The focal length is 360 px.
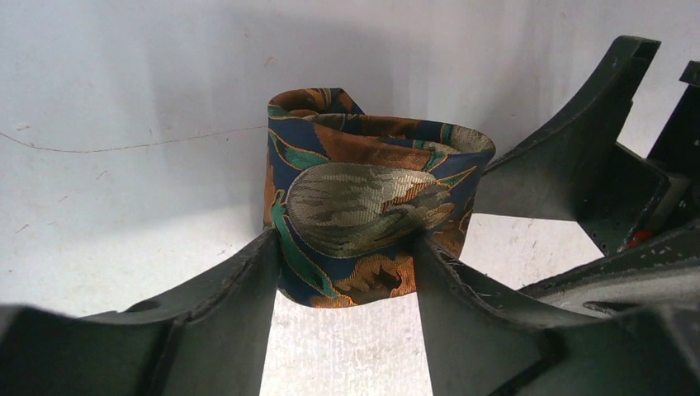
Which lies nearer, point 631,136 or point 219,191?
point 219,191

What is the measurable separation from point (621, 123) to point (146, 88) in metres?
0.223

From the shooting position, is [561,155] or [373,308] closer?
[561,155]

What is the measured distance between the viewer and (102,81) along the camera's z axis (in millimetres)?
136

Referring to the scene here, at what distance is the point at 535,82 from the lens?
0.214 m

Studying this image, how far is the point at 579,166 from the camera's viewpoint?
0.624 ft

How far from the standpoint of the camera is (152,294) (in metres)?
0.162

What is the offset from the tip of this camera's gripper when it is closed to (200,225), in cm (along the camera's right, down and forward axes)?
(-6.8, -0.5, 1.3)

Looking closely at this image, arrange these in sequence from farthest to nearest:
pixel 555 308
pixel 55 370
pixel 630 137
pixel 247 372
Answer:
pixel 630 137, pixel 247 372, pixel 555 308, pixel 55 370

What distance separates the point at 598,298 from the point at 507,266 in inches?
5.04

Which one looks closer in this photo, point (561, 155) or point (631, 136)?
point (561, 155)

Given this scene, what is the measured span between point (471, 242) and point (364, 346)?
0.094m

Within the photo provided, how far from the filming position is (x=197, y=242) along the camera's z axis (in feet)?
0.538

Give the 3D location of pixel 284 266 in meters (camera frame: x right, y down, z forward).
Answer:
(-0.027, 0.027, 0.141)

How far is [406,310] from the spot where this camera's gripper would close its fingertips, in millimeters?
96

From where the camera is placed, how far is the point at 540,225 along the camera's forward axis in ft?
0.812

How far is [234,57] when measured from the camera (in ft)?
0.493

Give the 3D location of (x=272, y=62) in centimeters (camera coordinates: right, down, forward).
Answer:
(-3.5, -6.0, 15.7)

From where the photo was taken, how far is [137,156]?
0.146m

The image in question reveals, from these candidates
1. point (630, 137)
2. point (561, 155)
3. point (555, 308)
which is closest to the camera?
point (555, 308)

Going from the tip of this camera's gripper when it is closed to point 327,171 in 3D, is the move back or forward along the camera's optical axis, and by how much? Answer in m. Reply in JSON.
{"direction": "back", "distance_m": 0.031}

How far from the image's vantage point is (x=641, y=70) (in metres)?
0.167

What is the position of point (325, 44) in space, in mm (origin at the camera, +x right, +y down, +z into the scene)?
(-12, -71, 163)

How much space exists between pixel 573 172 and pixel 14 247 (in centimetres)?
26.1

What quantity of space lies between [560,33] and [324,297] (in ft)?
0.682

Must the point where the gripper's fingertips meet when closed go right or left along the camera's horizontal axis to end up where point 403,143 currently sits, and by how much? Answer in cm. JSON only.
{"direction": "right", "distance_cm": 1.9}

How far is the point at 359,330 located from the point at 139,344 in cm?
17.6
